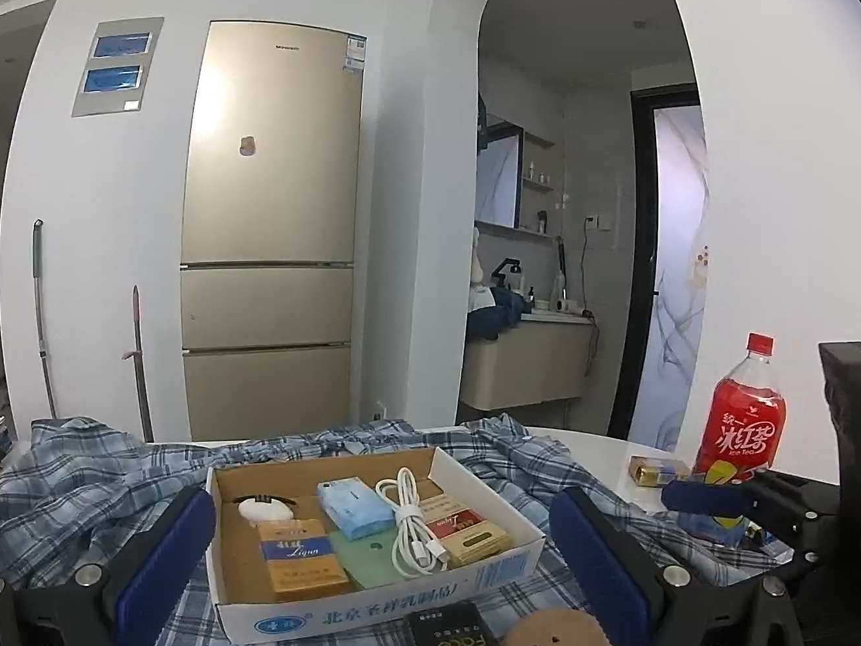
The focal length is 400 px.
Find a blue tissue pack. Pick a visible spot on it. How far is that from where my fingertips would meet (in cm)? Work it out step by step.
Where the fingertips would meet: pixel (383, 477), depth ~ 13.1 cm
Blue tissue pack: pixel (349, 502), depth ~ 33.9 cm
Forward = object depth - fingertip depth = 33.9 - 13.1 = 20.8 cm
Right of the fingertips ~ -3.0 cm
Down from the fingertips ~ 7.9 cm
Distance = sqrt(forward**2 + right**2 + down**2) = sqrt(20.8**2 + (-3.0)**2 + 7.9**2) = 22.5 cm
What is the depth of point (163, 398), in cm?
152.4
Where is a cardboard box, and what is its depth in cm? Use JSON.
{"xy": [240, 584], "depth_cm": 25.5}
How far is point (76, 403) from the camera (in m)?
1.36
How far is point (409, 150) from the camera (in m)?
1.38
